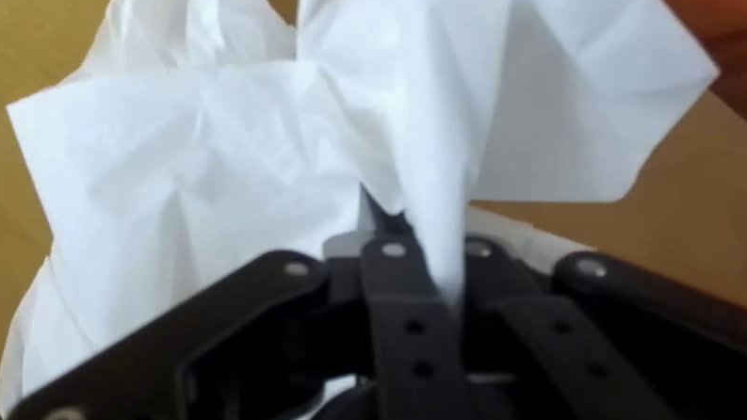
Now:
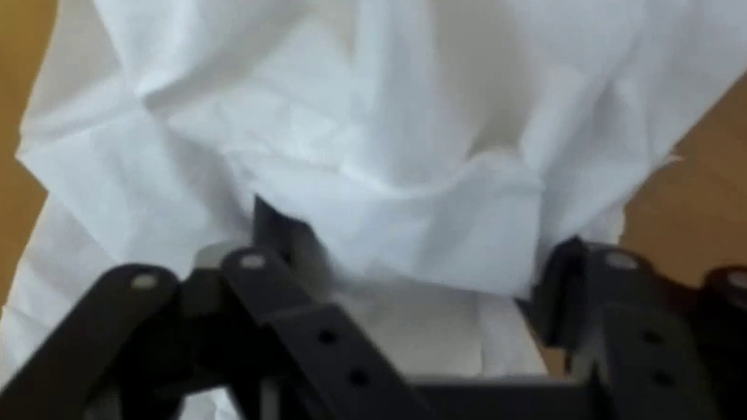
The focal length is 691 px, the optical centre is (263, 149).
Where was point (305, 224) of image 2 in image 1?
moved
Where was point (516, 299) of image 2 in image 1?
moved
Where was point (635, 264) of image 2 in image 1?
on the gripper
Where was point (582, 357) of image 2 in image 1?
on the gripper
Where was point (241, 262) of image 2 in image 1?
on the gripper
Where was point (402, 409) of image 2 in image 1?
on the gripper
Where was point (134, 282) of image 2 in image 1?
on the gripper
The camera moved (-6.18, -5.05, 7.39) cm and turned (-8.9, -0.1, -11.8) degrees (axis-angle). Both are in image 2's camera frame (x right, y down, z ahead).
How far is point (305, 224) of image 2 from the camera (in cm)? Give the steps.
In image 1: it moved, so can't triangulate
Depth ≈ 14.2 cm
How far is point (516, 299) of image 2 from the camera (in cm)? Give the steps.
In image 1: it moved, so can't triangulate
Depth ≈ 14.5 cm
